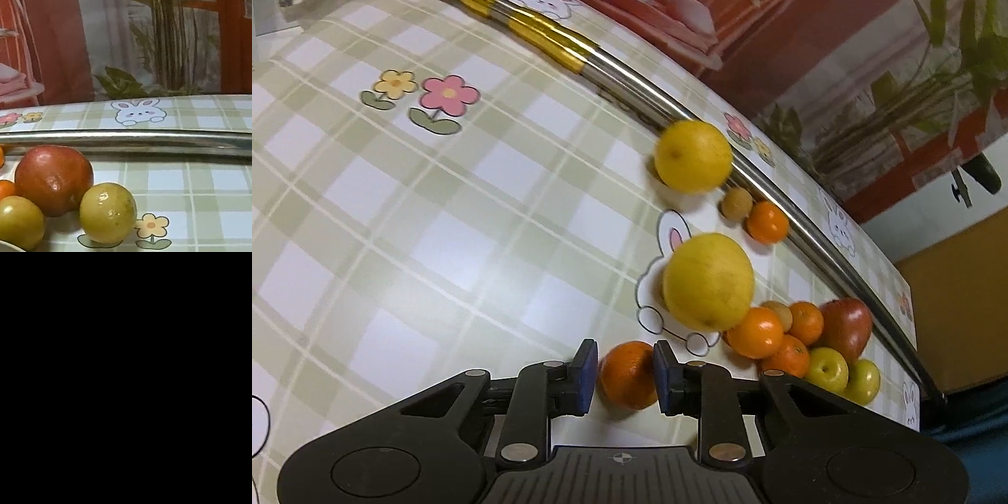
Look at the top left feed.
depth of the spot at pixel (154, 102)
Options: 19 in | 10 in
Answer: 19 in
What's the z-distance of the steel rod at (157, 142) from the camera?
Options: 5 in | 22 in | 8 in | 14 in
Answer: 14 in
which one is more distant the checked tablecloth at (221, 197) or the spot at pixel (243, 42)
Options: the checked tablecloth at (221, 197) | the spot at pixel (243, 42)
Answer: the spot at pixel (243, 42)
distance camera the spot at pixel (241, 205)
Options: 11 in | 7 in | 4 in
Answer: 11 in
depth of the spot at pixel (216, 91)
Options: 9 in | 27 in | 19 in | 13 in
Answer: 27 in
